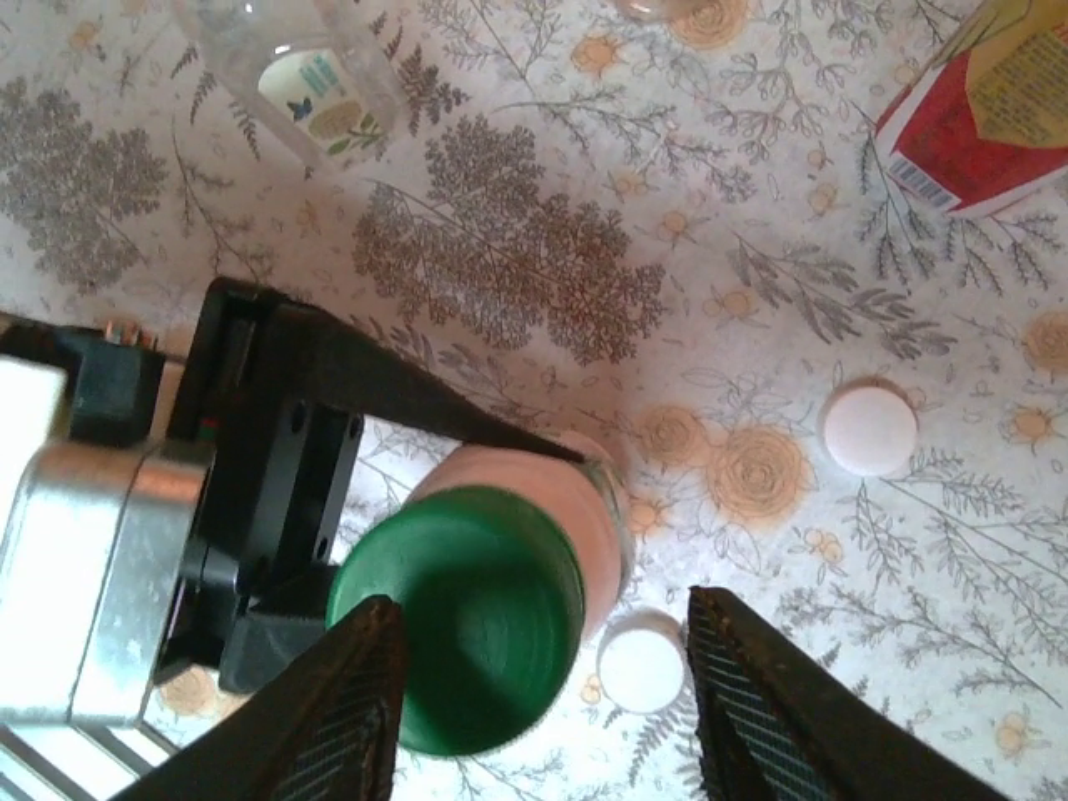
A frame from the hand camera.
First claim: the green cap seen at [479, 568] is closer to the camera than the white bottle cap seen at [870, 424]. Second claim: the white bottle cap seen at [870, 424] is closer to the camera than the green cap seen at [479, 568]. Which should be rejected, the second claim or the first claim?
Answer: the second claim
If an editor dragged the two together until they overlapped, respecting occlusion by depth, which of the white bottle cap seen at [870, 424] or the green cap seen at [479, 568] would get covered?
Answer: the white bottle cap
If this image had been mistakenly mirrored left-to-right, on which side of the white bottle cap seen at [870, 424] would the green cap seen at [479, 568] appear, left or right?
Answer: right
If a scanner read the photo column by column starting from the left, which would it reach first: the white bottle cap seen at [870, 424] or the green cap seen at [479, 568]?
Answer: the green cap
